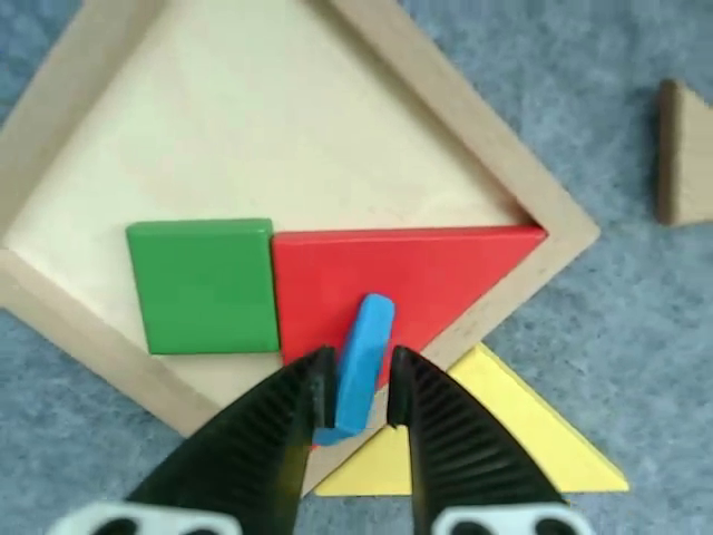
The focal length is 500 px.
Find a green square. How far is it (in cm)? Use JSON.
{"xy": [202, 272], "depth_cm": 12.6}
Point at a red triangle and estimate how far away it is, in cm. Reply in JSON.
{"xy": [435, 272], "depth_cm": 12.7}
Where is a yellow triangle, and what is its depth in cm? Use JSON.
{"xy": [377, 470], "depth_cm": 14.7}
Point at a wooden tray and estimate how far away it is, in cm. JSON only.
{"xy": [179, 108], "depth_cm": 12.2}
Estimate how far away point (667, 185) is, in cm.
12.3
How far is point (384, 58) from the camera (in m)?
0.113
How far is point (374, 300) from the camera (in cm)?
12.7
